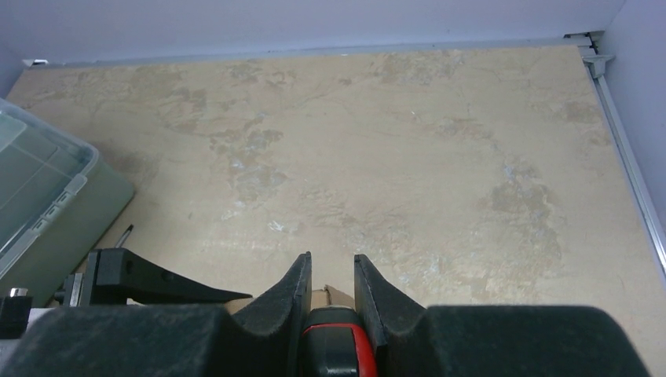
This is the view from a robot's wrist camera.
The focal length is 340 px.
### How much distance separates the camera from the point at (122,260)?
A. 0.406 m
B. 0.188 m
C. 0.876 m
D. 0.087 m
B.

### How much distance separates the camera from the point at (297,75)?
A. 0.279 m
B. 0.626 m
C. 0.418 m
B.

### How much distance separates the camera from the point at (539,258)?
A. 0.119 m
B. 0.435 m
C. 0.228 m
B.

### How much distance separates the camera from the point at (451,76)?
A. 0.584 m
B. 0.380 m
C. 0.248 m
A.

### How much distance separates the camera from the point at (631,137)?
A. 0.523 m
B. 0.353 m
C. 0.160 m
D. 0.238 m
A.

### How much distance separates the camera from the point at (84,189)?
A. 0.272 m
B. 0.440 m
B.

